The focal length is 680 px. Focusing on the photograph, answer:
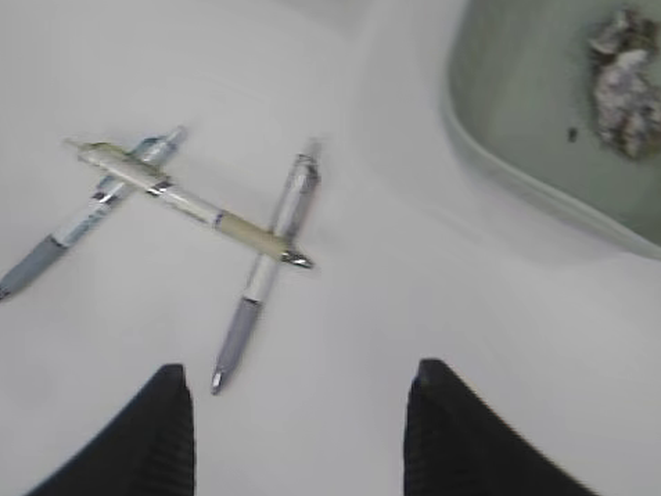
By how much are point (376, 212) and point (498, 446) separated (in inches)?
11.27

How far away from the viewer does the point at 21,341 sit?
0.38 meters

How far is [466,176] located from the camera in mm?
370

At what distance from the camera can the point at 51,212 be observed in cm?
38.2

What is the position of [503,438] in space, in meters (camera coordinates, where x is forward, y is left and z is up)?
(0.091, -0.023, -0.025)

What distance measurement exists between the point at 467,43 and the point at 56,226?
243 millimetres

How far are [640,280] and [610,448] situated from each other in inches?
3.44

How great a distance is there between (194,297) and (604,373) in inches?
8.67

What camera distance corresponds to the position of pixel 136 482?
0.268ft

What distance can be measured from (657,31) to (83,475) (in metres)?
0.37

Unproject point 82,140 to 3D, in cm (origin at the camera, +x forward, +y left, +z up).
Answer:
(38.4, 14.2, 6.1)

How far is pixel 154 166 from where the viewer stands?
14.72 inches

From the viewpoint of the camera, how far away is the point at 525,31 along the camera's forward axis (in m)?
0.37

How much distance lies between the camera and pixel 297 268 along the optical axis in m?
0.37

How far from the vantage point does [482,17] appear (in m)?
0.34

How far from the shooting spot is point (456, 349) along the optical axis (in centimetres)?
36.5

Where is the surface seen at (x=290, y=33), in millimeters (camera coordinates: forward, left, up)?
(381, 23, 121)

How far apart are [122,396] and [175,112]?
16.2 centimetres
